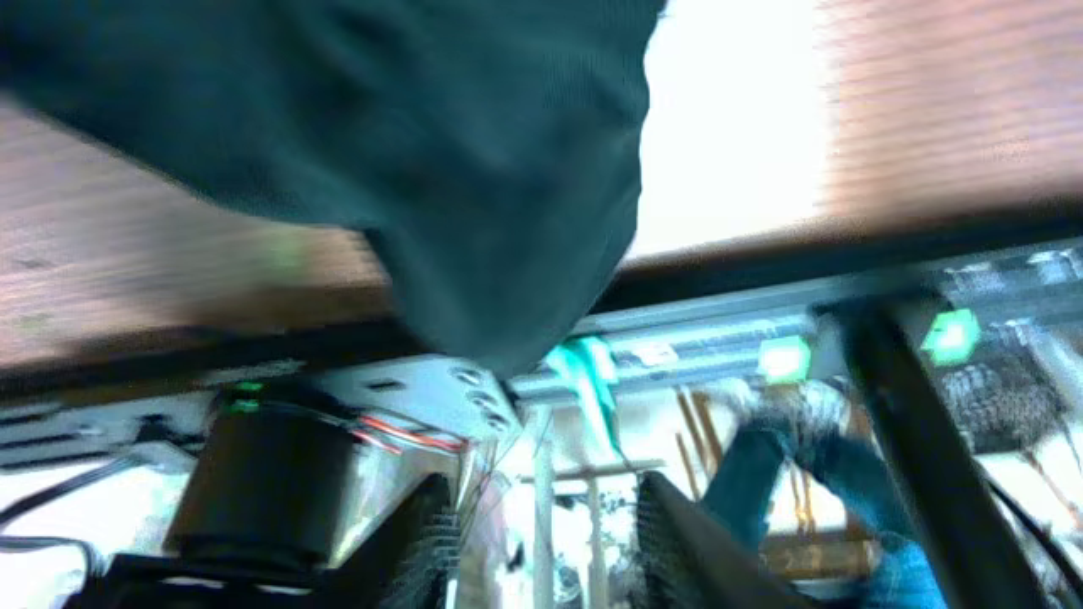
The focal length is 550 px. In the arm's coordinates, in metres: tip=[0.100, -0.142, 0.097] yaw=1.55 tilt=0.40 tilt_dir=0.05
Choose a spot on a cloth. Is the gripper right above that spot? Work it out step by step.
Cloth: pixel (415, 120)
Where the gripper would land: (532, 153)
Gap right in the image ≈ -0.034 m
Gap up in the image ≈ 0.008 m
Image right, in the arm's axes = (cos(yaw), sin(yaw)) = (cos(1.55), sin(1.55)) = (0.021, 1.000)
Image up, in the arm's axes = (-sin(yaw), cos(yaw)) = (-1.000, 0.021)
Move = gap right × image right + gap up × image up = -0.034 × (0.021, 1.000) + 0.008 × (-1.000, 0.021) = (-0.009, -0.034) m
Target = tip + move = (0.100, -0.142) + (-0.009, -0.034) = (0.091, -0.176) m
Length of the move = √((-0.009)² + (-0.034)²) = 0.035 m
Lined up (within 0.02 m)? 0.035 ≥ 0.02, so no
